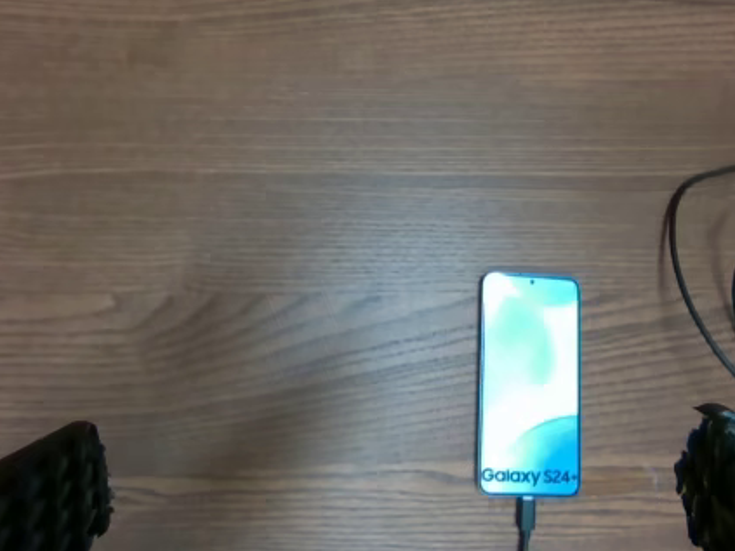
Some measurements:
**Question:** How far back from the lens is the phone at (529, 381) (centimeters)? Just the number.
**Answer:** 41.2

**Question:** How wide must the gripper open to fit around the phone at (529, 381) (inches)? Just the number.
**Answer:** 2.9

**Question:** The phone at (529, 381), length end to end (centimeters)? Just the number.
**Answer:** 15.7

